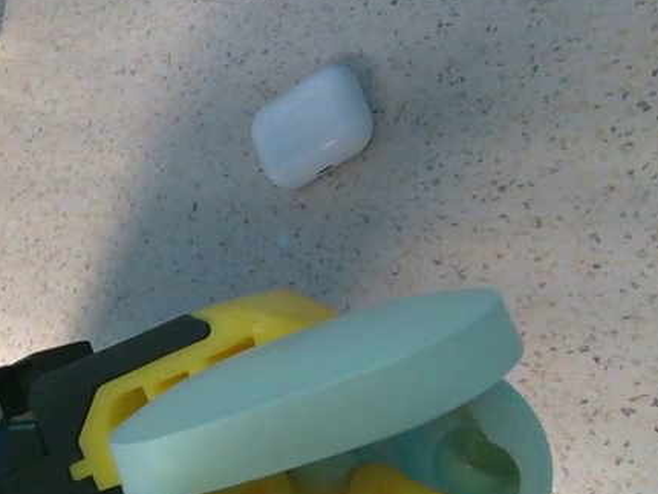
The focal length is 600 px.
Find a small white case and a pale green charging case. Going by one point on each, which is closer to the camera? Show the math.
Small white case: at (312, 127), depth: about 27.5 cm
Pale green charging case: at (329, 395), depth: about 6.9 cm
Depths: 6.9 < 27.5
Answer: pale green charging case
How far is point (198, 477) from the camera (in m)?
0.07
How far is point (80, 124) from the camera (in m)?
0.40
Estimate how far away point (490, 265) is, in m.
0.25
